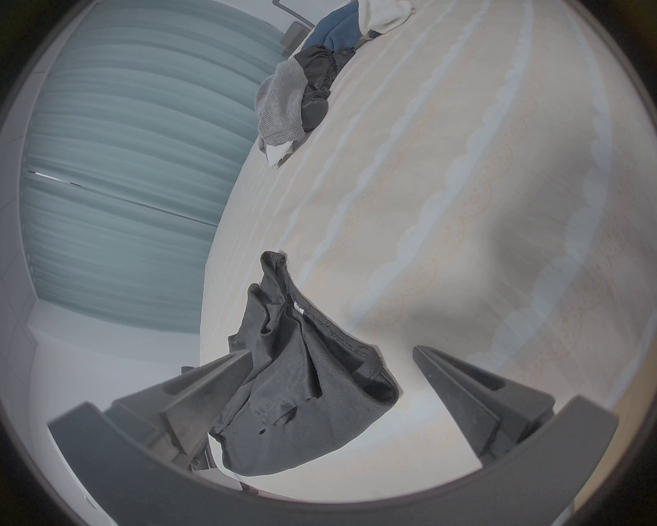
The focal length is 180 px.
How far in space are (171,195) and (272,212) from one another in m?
1.451

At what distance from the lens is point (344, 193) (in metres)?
0.167

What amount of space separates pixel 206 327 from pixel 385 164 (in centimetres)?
93.2

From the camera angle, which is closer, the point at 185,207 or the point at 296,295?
the point at 296,295

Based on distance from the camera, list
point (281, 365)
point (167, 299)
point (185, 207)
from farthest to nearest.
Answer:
point (167, 299) > point (185, 207) > point (281, 365)

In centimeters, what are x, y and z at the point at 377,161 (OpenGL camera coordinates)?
(4.4, 9.1, -14.3)

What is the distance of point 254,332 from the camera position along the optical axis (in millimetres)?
239

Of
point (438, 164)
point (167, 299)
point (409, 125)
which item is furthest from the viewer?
point (167, 299)

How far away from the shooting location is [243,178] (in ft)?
2.457

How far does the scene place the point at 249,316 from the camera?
0.814 feet

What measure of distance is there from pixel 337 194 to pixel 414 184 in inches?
3.26

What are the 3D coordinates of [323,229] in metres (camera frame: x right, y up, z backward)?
(-0.005, 0.035, -0.180)

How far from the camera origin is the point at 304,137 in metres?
0.290

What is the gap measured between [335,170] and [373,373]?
19.8cm

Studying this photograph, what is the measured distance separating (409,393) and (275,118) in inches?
15.04

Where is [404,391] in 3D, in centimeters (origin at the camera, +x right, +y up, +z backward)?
(4.5, -7.6, -8.7)

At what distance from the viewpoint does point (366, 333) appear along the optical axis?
0.387 ft

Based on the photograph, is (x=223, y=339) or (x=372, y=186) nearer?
(x=372, y=186)

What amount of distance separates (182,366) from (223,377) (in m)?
2.574

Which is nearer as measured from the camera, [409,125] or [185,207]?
[409,125]

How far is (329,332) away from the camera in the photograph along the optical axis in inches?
5.58

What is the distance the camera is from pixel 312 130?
0.884 ft

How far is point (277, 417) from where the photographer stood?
5.66 inches
